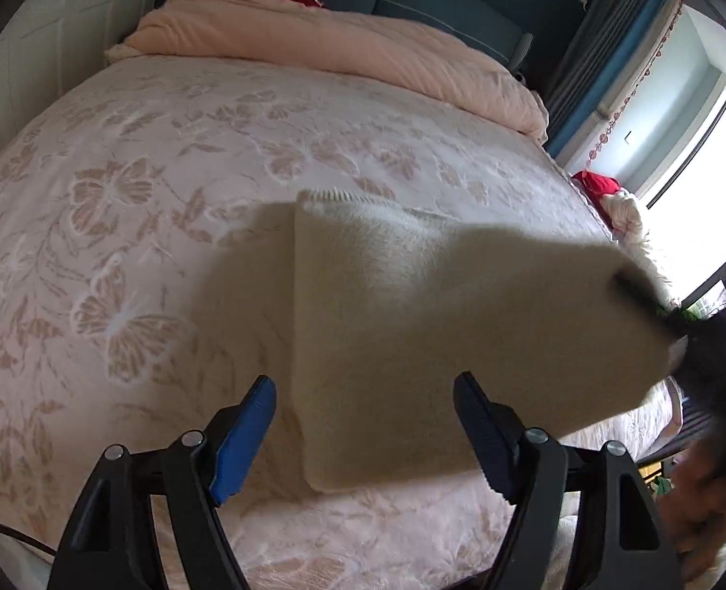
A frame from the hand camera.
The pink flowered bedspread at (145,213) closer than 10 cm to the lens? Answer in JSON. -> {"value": false}
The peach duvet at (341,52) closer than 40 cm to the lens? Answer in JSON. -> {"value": false}
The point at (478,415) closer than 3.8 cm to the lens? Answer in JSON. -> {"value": false}
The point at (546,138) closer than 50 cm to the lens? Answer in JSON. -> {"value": false}
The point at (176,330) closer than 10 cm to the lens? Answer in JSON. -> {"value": false}
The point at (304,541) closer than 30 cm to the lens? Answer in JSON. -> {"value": true}
